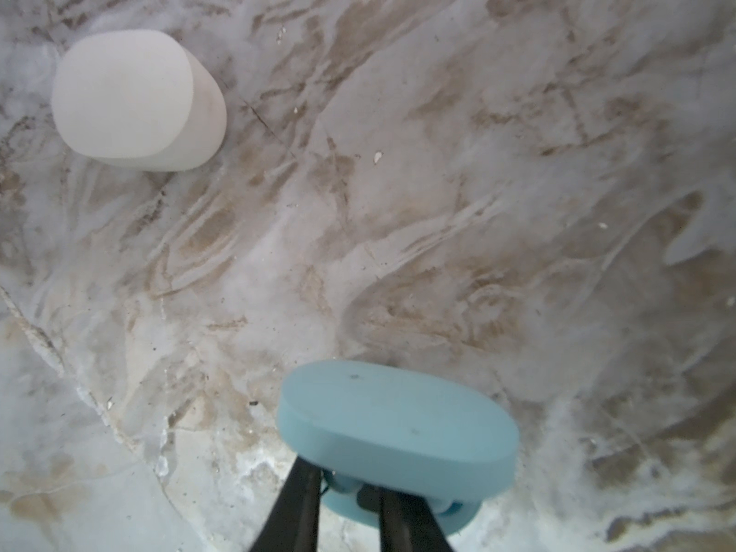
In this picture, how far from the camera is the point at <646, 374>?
About 10.3 centimetres

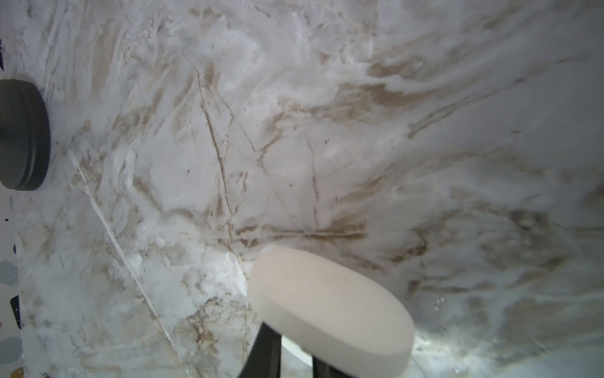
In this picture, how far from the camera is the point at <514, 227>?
About 8.2 centimetres

